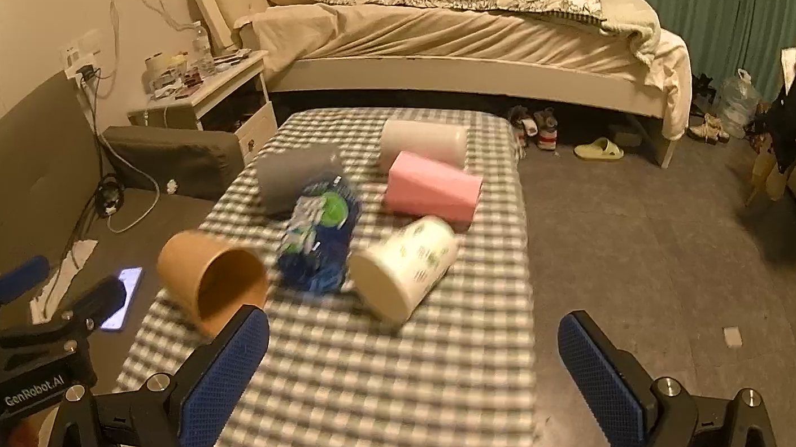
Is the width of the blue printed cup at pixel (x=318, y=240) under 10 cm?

yes

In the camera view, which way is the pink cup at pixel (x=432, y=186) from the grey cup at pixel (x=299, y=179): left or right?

right

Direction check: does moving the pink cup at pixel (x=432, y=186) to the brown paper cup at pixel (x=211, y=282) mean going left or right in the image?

left

